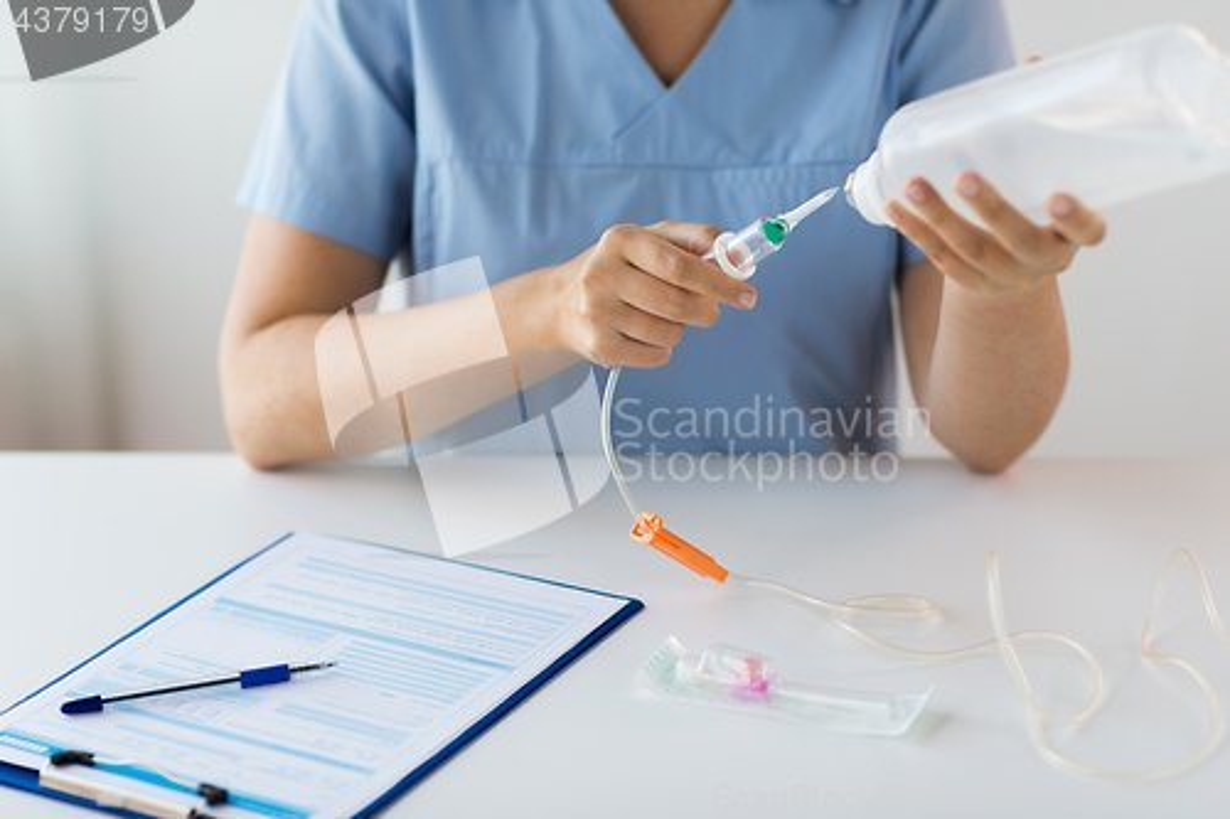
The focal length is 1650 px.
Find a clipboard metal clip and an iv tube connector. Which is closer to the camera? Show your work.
Clipboard metal clip: at (124, 798), depth ≈ 73.6 cm
Iv tube connector: at (677, 547), depth ≈ 94.2 cm
Compare the depths: 73.6 < 94.2
Closer: clipboard metal clip
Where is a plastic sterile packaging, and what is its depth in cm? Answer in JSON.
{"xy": [771, 692], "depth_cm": 82.9}
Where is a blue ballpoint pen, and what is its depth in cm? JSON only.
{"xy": [198, 684], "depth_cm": 82.1}
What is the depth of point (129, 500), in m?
1.080
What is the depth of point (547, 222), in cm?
117.3
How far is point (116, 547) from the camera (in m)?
1.002
